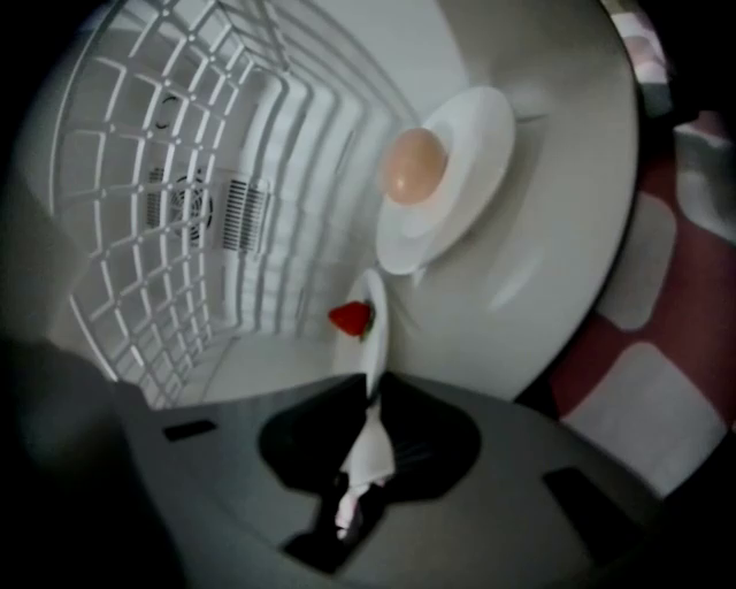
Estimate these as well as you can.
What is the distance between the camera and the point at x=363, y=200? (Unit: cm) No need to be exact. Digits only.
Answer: 20
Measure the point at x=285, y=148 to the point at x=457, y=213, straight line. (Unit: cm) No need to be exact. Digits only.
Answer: 20
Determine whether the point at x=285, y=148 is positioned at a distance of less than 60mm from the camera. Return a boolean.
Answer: false
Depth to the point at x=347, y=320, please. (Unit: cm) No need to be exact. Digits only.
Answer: 15
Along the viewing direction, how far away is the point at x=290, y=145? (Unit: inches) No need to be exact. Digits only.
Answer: 6
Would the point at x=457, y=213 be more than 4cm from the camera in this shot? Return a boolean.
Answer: true
